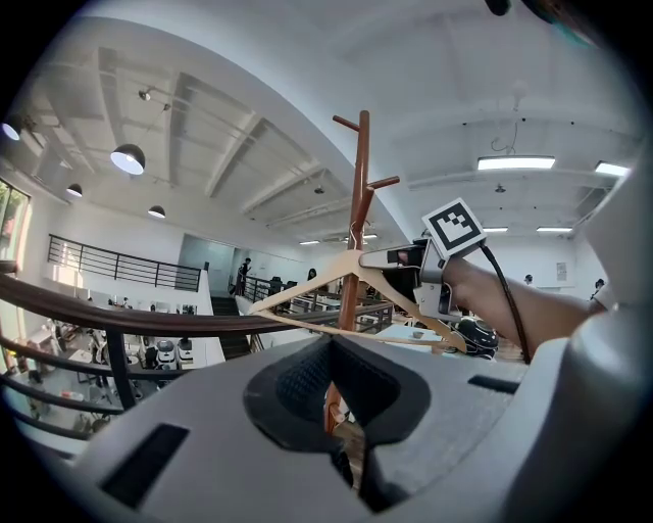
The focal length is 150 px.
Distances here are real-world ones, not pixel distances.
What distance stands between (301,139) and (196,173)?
5305 mm

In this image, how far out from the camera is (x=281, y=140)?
9.164 ft

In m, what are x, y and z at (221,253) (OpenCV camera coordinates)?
(-4.798, -0.323, 6.105)

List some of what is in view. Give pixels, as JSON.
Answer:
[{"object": "wooden hanger", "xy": [298, 290]}]

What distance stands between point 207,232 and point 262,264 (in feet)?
10.830

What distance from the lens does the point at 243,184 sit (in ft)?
15.048

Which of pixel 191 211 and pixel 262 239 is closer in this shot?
pixel 191 211

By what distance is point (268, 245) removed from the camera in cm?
748.9

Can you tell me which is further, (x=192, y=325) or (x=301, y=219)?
(x=301, y=219)

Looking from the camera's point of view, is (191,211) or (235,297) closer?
(191,211)

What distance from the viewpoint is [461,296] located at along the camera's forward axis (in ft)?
0.606

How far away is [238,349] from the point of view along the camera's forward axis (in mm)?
4363

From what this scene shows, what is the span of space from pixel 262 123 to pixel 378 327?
4.174 metres

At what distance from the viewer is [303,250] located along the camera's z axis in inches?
332.27

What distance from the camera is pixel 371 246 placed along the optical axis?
21.917ft

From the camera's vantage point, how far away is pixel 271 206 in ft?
18.882

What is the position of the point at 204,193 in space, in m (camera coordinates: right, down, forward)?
(-5.046, -2.738, 4.966)

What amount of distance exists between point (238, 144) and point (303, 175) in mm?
1782
